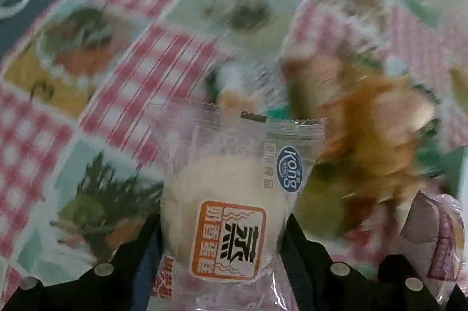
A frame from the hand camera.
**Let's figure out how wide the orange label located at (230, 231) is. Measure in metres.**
0.026 m.

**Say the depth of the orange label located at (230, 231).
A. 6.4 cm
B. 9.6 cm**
B

